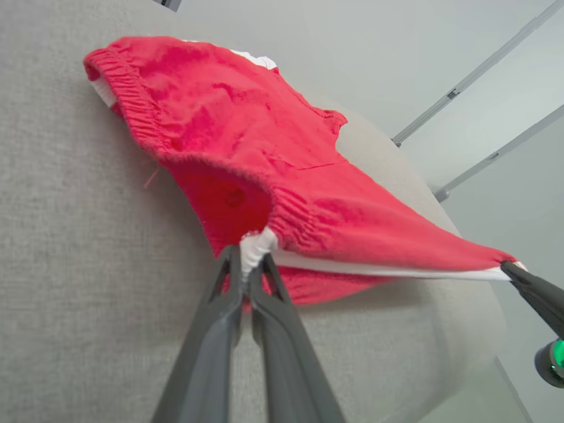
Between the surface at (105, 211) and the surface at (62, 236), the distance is 2.5 centimetres.
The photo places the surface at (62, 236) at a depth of 13.4 centimetres.
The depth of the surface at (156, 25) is 29.7 centimetres.
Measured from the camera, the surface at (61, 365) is 11.1 centimetres away.
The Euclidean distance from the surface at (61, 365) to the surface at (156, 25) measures 30.8 centimetres.
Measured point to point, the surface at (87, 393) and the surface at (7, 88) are 16.0 centimetres apart.
